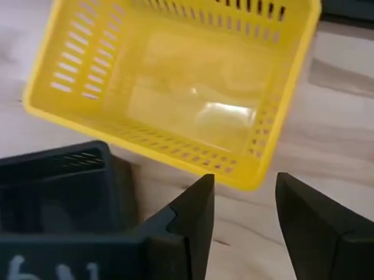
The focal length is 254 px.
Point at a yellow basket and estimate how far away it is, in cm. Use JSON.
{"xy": [176, 74], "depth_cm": 20.5}
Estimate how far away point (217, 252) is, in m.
0.20
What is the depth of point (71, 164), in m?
0.19
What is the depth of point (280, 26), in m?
0.17
